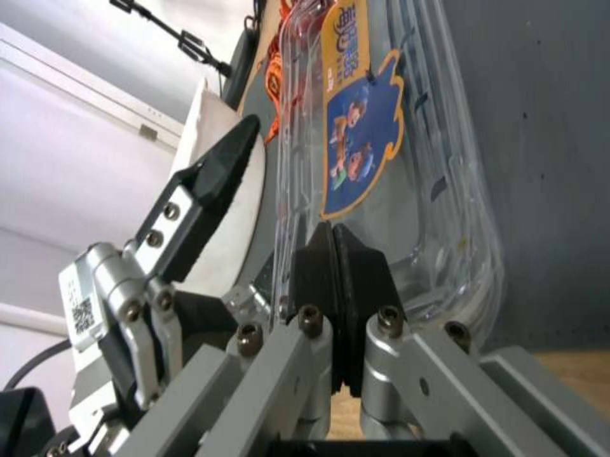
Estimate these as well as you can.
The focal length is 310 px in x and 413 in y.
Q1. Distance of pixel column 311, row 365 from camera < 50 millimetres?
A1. No.

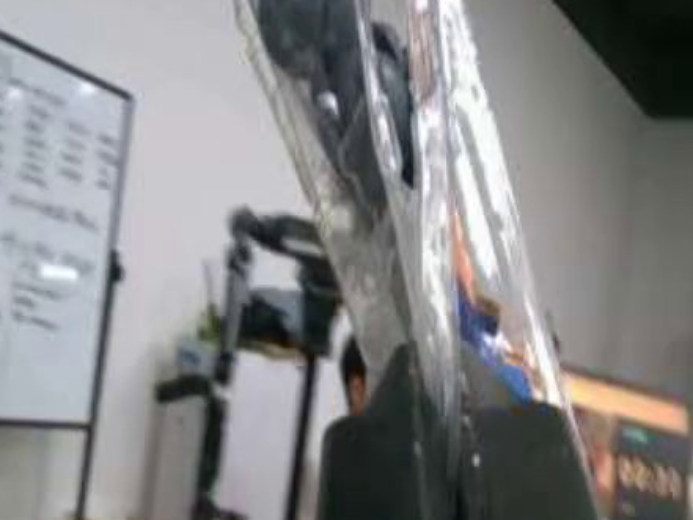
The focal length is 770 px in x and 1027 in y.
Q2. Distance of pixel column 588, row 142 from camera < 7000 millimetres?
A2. Yes.

